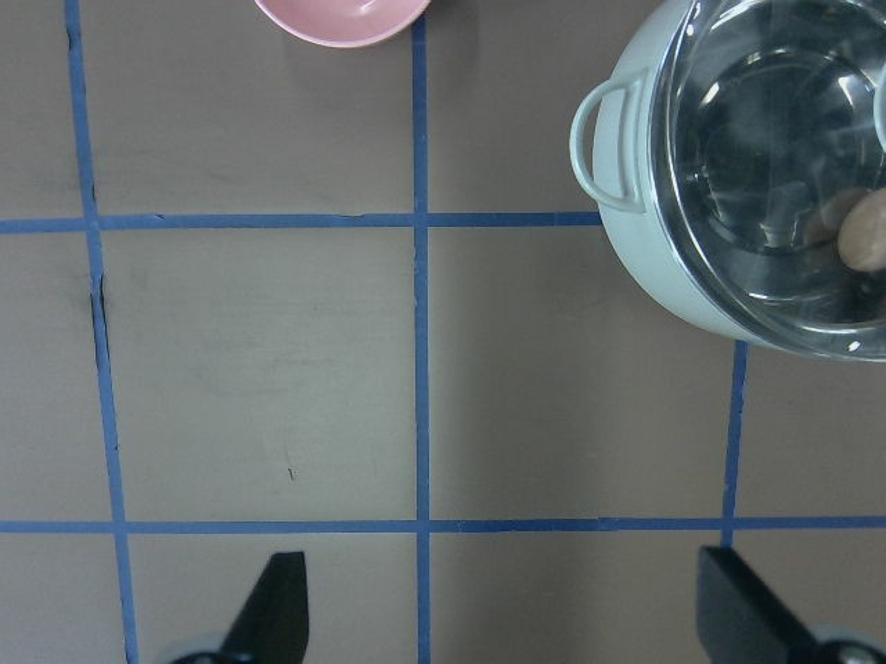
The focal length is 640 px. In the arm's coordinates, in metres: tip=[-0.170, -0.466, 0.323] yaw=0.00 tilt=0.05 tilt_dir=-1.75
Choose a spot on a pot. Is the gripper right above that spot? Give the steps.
Pot: at (742, 114)
Going straight down, the gripper lands at: (467, 344)
Offset right in the picture ≈ 0.176 m
Offset up in the picture ≈ 0.157 m
Picture right, in the arm's axes = (cos(yaw), sin(yaw)) = (cos(0.00), sin(0.00)) = (1.000, 0.000)
Picture up, in the arm's axes = (-sin(yaw), cos(yaw)) = (0.000, 1.000)
Move = offset right × picture right + offset up × picture up = 0.176 × (1.000, 0.000) + 0.157 × (0.000, 1.000) = (0.176, 0.157) m
Target = tip + move = (-0.170, -0.466) + (0.176, 0.157) = (0.006, -0.309) m
Length of the move = √(0.176² + 0.157²) = 0.236 m
Lined up (within 0.02 m)? 0.236 ≥ 0.02, so no
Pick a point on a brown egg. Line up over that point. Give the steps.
Brown egg: at (863, 231)
Going straight down, the gripper lands at: (467, 344)
Offset right in the picture ≈ 0.243 m
Offset up in the picture ≈ 0.082 m
Picture right, in the arm's axes = (cos(yaw), sin(yaw)) = (cos(0.00), sin(0.00)) = (1.000, 0.000)
Picture up, in the arm's axes = (-sin(yaw), cos(yaw)) = (0.000, 1.000)
Move = offset right × picture right + offset up × picture up = 0.243 × (1.000, 0.000) + 0.082 × (0.000, 1.000) = (0.243, 0.082) m
Target = tip + move = (-0.170, -0.466) + (0.243, 0.082) = (0.073, -0.384) m
Length of the move = √(0.243² + 0.082²) = 0.256 m
Already lined up (within 0.02 m)? 0.256 ≥ 0.02, so no
